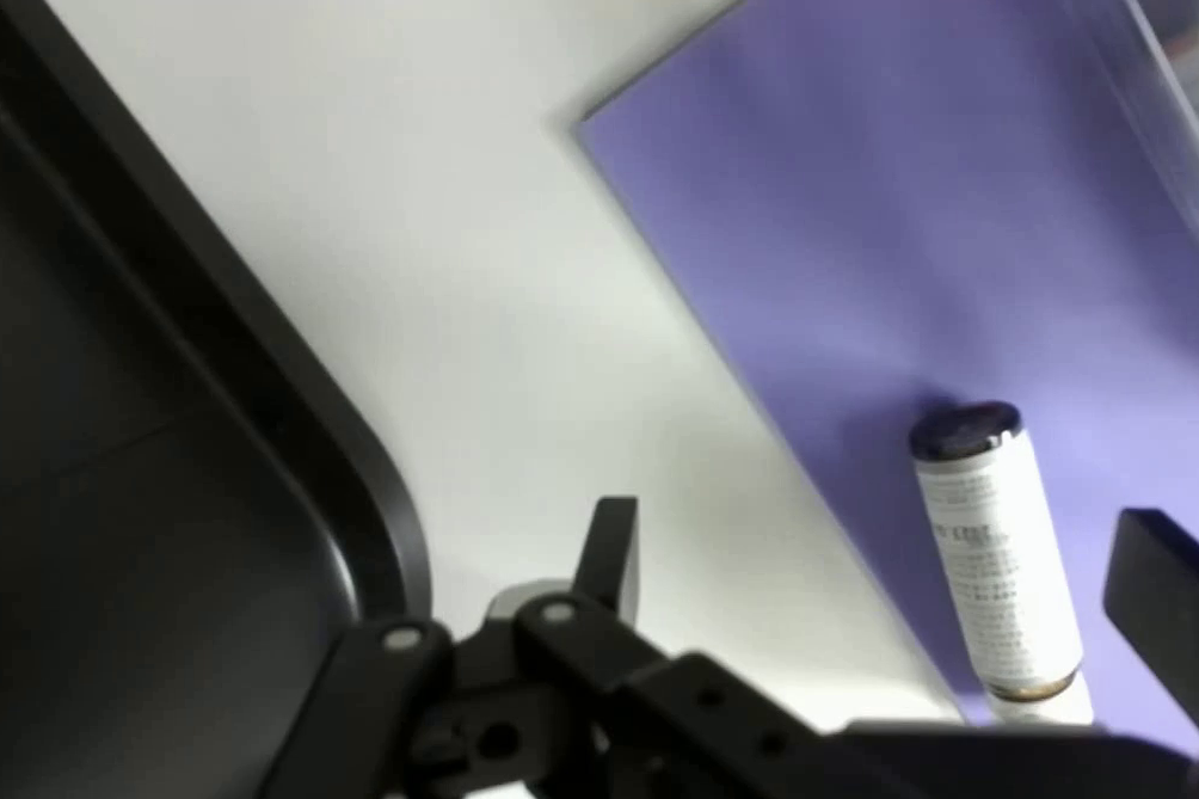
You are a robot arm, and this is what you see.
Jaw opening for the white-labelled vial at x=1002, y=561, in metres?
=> 0.023 m
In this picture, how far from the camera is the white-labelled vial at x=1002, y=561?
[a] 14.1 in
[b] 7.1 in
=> [b]
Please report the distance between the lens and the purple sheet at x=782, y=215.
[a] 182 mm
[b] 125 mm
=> [a]
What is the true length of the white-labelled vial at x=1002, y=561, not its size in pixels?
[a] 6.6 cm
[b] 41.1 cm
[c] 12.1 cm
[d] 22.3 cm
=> [a]
